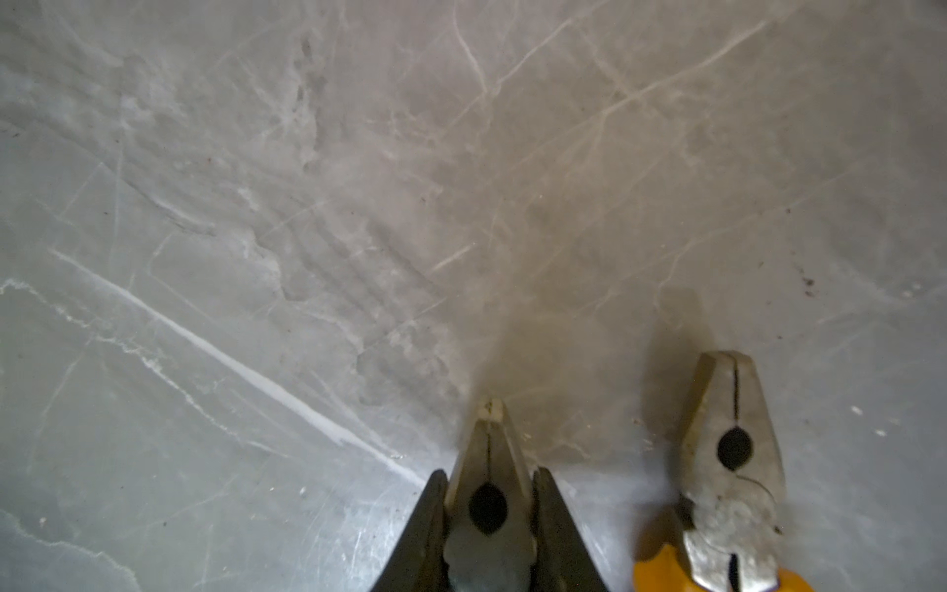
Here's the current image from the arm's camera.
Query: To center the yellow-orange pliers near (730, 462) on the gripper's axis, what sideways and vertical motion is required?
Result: For the TCP to aim directly at the yellow-orange pliers near (730, 462), the required in-plane correction is 64 millimetres right and 13 millimetres up.
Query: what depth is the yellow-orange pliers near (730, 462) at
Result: The yellow-orange pliers near (730, 462) is at a depth of 87 millimetres.
